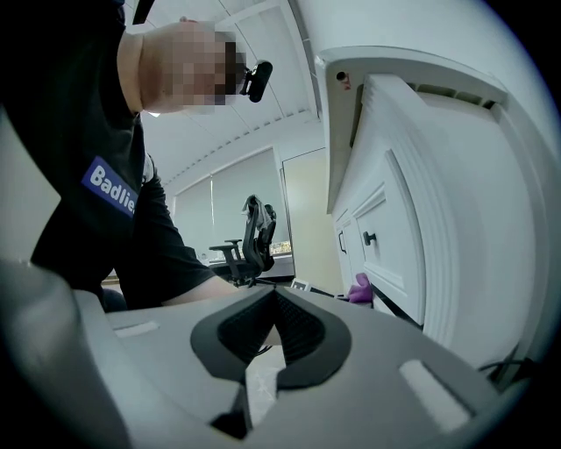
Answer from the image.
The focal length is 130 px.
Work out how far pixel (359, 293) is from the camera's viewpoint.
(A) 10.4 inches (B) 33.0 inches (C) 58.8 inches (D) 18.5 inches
A

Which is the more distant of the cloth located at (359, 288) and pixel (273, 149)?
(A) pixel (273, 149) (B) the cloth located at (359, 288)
A

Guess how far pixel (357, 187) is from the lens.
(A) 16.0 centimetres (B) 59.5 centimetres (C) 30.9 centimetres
C

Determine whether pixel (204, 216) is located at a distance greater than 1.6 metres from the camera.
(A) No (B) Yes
B

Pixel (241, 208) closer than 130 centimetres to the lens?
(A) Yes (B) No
B

